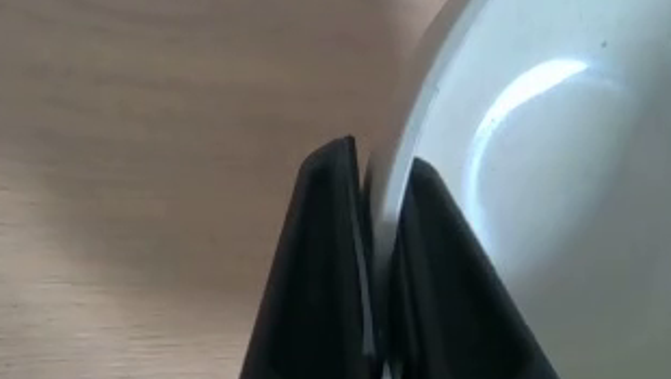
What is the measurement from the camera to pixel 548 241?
0.169 metres

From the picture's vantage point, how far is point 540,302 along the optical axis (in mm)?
169

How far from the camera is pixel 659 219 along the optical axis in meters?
0.172

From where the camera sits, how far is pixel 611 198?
0.172 m
